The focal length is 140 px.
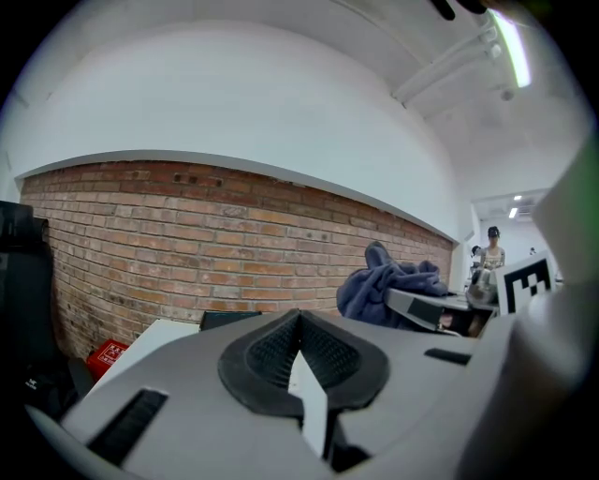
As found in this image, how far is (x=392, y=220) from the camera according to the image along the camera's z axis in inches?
36.66

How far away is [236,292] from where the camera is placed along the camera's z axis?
0.56m

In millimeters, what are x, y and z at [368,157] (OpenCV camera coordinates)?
(388, -456, 678)

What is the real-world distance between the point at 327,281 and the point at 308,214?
0.36 metres

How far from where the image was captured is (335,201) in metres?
0.75

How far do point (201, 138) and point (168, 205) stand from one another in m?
0.31

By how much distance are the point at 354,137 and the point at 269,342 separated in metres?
0.91

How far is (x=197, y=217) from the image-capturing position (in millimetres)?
516

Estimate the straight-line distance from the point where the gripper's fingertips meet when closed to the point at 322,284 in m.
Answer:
0.63

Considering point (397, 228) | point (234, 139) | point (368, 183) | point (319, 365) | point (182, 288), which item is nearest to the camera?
point (319, 365)

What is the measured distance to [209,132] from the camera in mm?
404

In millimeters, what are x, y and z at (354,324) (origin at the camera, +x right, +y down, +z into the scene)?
(36, 56, 81)

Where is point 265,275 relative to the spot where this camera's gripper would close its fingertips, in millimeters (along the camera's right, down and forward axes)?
(-156, 105, 499)

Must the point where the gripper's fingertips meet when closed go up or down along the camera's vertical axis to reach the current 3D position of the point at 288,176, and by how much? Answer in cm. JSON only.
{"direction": "up", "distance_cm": 32.1}

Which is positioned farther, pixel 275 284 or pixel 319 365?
pixel 275 284

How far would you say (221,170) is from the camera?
0.55 m

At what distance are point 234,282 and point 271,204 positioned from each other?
382mm

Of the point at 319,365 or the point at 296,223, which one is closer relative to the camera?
the point at 319,365

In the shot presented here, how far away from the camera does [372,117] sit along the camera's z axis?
736 mm

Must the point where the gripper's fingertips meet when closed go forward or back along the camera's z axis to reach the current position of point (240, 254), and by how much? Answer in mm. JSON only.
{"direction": "forward", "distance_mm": 464}

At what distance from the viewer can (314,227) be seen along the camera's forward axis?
27.59 inches

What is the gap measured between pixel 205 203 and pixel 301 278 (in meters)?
0.55

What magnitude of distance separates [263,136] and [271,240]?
438 mm

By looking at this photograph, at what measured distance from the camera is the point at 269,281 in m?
0.61

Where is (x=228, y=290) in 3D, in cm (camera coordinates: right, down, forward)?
(-29.9, 21.7, 55.0)

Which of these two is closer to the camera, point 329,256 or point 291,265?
point 291,265

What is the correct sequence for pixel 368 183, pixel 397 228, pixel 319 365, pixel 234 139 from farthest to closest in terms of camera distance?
pixel 397 228 > pixel 368 183 > pixel 234 139 > pixel 319 365
